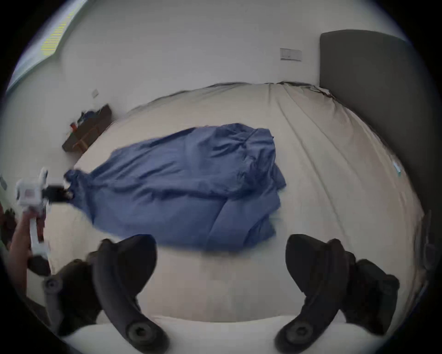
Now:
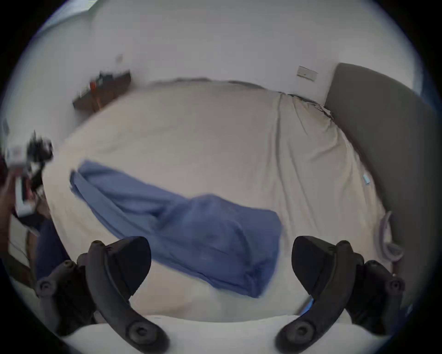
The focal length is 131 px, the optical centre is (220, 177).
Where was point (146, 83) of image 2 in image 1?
[126, 112]
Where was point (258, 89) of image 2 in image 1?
[241, 86]
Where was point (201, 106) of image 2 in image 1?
[173, 124]
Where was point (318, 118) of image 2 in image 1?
[319, 101]
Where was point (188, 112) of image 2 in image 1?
[157, 136]
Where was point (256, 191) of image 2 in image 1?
[247, 261]
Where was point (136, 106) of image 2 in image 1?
[112, 141]
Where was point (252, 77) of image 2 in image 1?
[231, 75]
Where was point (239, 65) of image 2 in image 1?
[214, 65]
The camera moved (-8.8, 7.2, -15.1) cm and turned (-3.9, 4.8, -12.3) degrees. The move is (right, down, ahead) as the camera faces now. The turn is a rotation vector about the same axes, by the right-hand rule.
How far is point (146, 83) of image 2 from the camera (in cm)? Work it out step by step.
Match in image 1: (126, 112)
Lens distortion: too large to triangulate
Estimated depth ≈ 118.6 cm
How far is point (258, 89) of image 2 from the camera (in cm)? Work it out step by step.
Match in image 1: (241, 86)
Lens distortion: too large to triangulate
Estimated depth ≈ 93.1 cm
